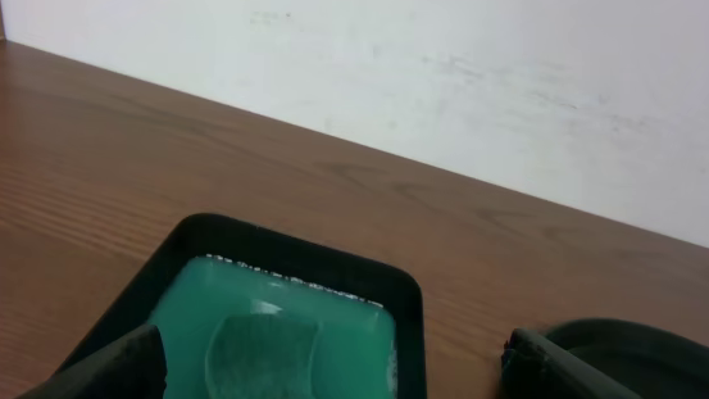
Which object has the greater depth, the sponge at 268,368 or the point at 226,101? the point at 226,101
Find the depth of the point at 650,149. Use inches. 23.0 in
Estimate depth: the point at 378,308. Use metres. 0.319 m
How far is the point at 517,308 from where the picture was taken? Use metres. 0.391 m
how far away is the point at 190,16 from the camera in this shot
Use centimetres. 55.3 cm
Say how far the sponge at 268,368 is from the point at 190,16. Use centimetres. 49.8 cm
